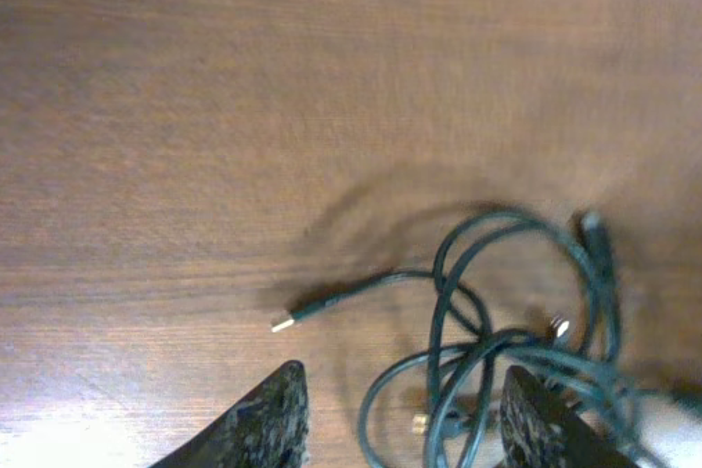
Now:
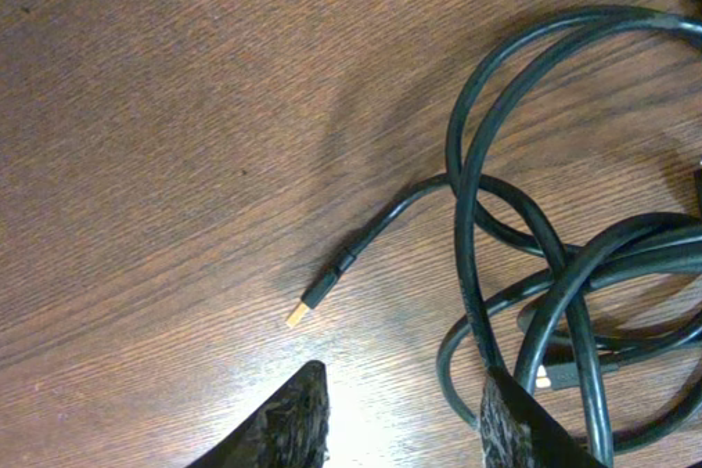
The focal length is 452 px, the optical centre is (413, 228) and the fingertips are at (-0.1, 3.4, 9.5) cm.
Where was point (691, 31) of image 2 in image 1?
[571, 252]
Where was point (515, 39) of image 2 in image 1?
[485, 213]
